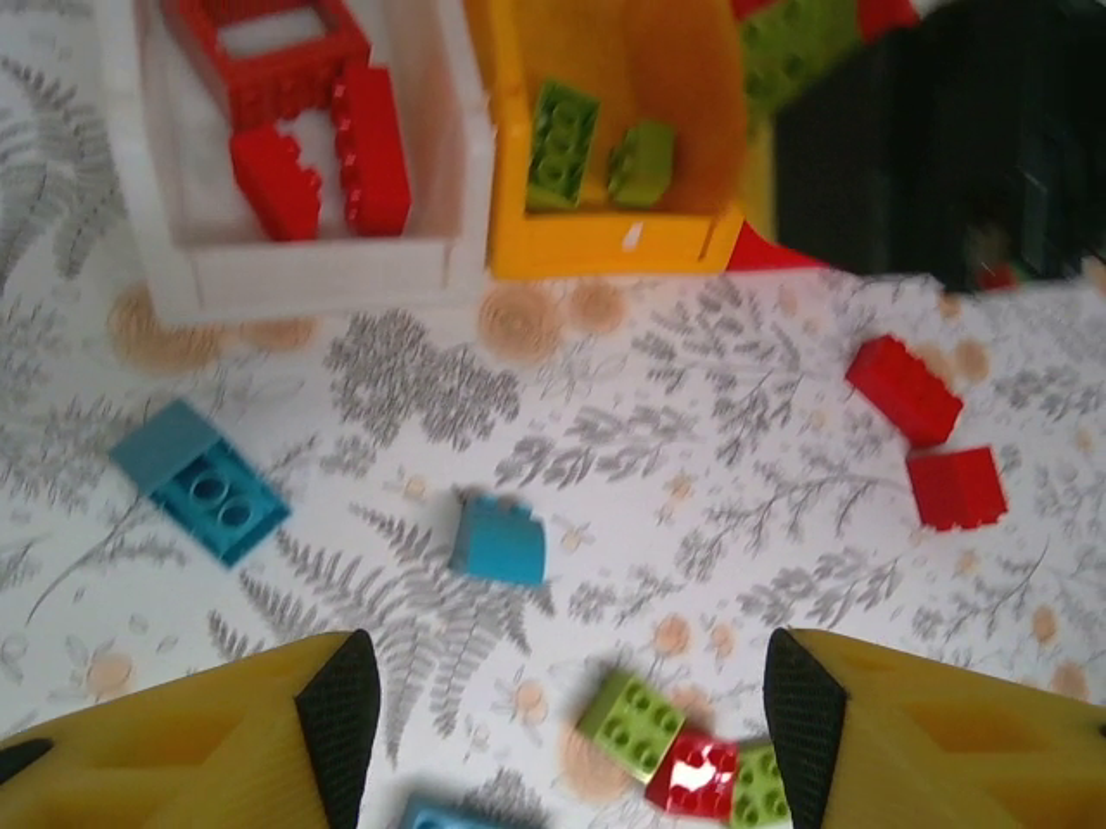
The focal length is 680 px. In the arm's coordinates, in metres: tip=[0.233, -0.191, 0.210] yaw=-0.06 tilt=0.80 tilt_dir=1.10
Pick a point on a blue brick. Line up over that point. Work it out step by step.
Blue brick: at (203, 484)
Spot straight below the gripper: (386, 622)
Error right in the image ≈ -0.069 m
Error up in the image ≈ 0.049 m
Image right, in the arm's axes = (cos(yaw), sin(yaw)) = (cos(-0.06), sin(-0.06)) = (0.998, -0.060)
Image up, in the arm's axes = (-sin(yaw), cos(yaw)) = (0.060, 0.998)
Move = error right × image right + error up × image up = -0.069 × (0.998, -0.060) + 0.049 × (0.060, 0.998) = (-0.066, 0.053) m
Target = tip + move = (0.233, -0.191) + (-0.066, 0.053) = (0.167, -0.138) m
Length of the move = √((-0.066)² + 0.053²) = 0.085 m
Lined up to begin with (within 0.02 m)? 0.085 ≥ 0.02, so no
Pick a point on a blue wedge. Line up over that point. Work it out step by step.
Blue wedge: at (498, 539)
Spot straight below the gripper: (386, 622)
Error right in the image ≈ 0.038 m
Error up in the image ≈ 0.031 m
Image right, in the arm's axes = (cos(yaw), sin(yaw)) = (cos(-0.06), sin(-0.06)) = (0.998, -0.060)
Image up, in the arm's axes = (-sin(yaw), cos(yaw)) = (0.060, 0.998)
Move = error right × image right + error up × image up = 0.038 × (0.998, -0.060) + 0.031 × (0.060, 0.998) = (0.040, 0.029) m
Target = tip + move = (0.233, -0.191) + (0.040, 0.029) = (0.273, -0.162) m
Length of the move = √(0.040² + 0.029²) = 0.049 m
Lined up to begin with (within 0.02 m)? 0.049 ≥ 0.02, so no
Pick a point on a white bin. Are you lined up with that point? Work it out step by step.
White bin: at (311, 277)
Spot straight below the gripper: (386, 622)
Error right in the image ≈ -0.039 m
Error up in the image ≈ 0.126 m
Image right, in the arm's axes = (cos(yaw), sin(yaw)) = (cos(-0.06), sin(-0.06)) = (0.998, -0.060)
Image up, in the arm's axes = (-sin(yaw), cos(yaw)) = (0.060, 0.998)
Move = error right × image right + error up × image up = -0.039 × (0.998, -0.060) + 0.126 × (0.060, 0.998) = (-0.031, 0.128) m
Target = tip + move = (0.233, -0.191) + (-0.031, 0.128) = (0.202, -0.063) m
Length of the move = √((-0.031)² + 0.128²) = 0.132 m
Lined up (within 0.02 m)? 0.132 ≥ 0.02, so no
